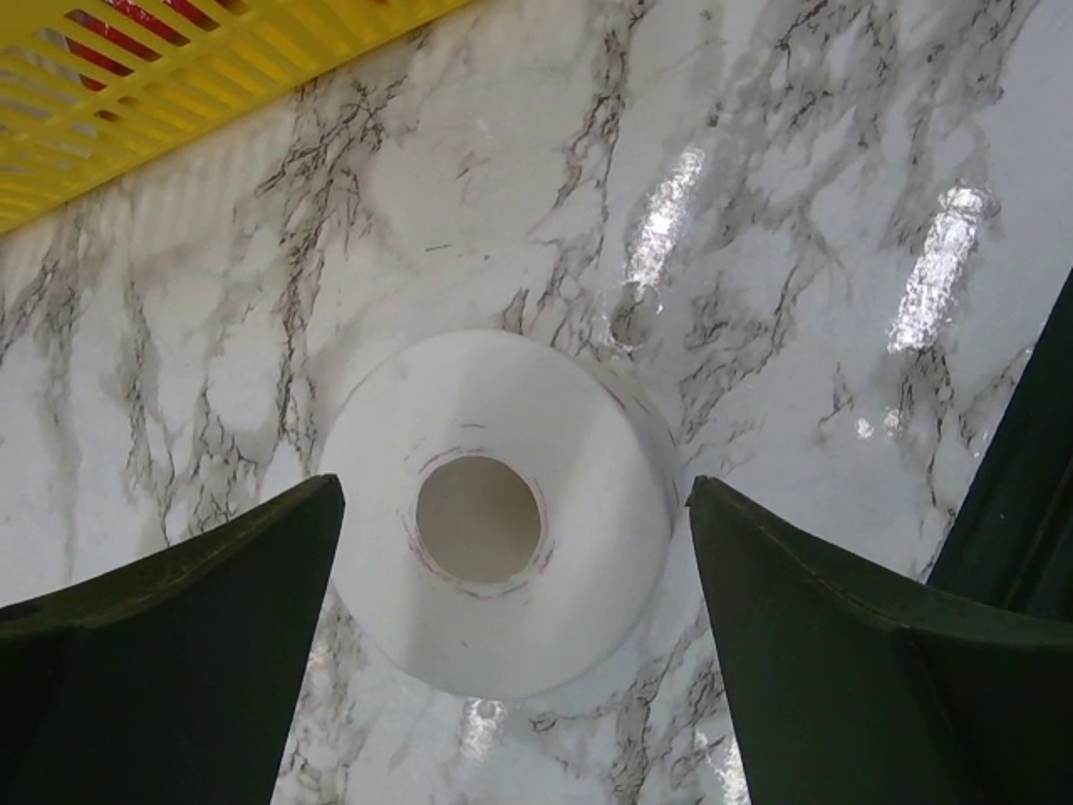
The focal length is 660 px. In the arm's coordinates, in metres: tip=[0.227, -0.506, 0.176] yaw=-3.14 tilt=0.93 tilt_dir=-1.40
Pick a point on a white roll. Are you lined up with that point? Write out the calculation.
White roll: at (512, 478)
Going straight down, the gripper lands at: (549, 480)
Offset right in the picture ≈ -0.014 m
Offset up in the picture ≈ 0.000 m
Picture right, in the arm's axes = (cos(yaw), sin(yaw)) = (cos(-3.14), sin(-3.14)) = (-1.000, -0.002)
Picture up, in the arm's axes = (-sin(yaw), cos(yaw)) = (0.002, -1.000)
Move = offset right × picture right + offset up × picture up = -0.014 × (-1.000, -0.002) + 0.000 × (0.002, -1.000) = (0.014, 0.000) m
Goal = tip + move = (0.227, -0.506) + (0.014, 0.000) = (0.241, -0.506) m
Distance to move = √(0.014² + 0.000²) = 0.014 m
Lined up (within 0.02 m)? 0.014 < 0.02, so yes
